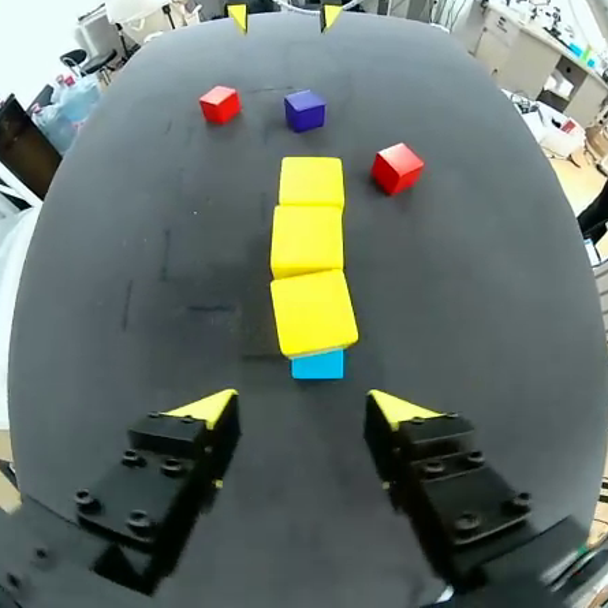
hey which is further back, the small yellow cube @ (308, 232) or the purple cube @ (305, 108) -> Farther: the purple cube
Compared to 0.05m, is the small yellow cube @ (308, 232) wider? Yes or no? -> No.
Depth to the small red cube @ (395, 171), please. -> It's roughly 0.215m from the lens.
